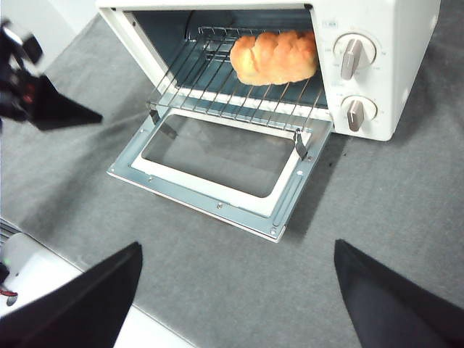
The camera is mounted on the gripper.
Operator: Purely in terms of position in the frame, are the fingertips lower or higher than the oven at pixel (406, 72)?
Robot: lower
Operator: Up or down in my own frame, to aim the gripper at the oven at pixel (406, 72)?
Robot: up
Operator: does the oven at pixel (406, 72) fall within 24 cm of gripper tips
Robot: nope
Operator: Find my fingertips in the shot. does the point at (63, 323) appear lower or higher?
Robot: lower
